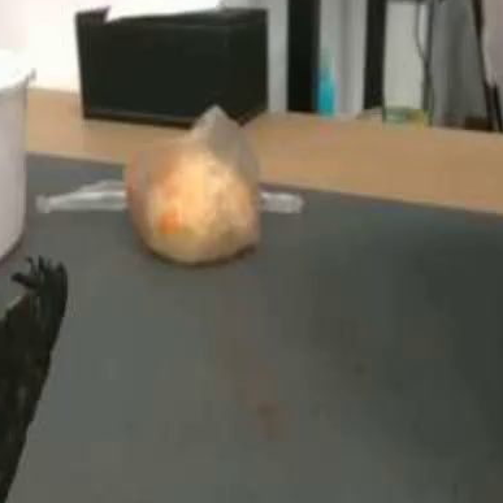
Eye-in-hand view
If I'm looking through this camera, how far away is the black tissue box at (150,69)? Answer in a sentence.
The distance between the lens and the black tissue box at (150,69) is 0.734 meters.
